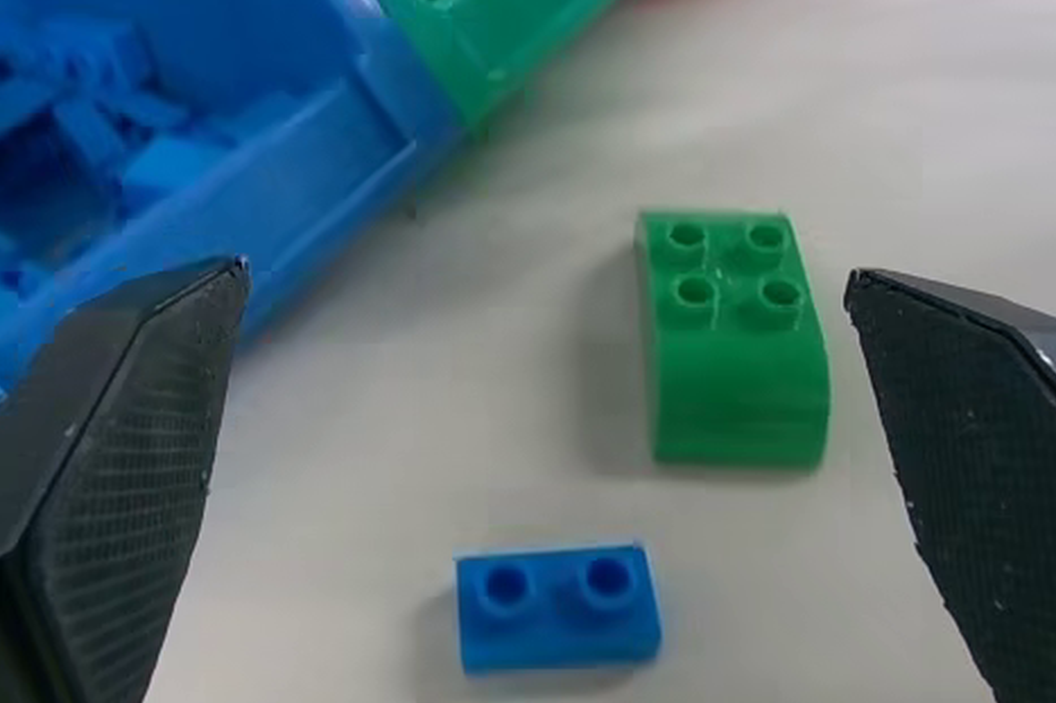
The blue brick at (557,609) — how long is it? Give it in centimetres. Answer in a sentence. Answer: At its longest, the blue brick at (557,609) measures roughly 3.2 centimeters.
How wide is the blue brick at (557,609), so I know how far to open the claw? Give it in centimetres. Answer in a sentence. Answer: From the image, the width of the blue brick at (557,609) is estimated at 1.8 centimeters.
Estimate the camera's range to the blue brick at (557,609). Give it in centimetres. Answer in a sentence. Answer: The distance between the camera and the blue brick at (557,609) comes out to 14.1 centimeters.
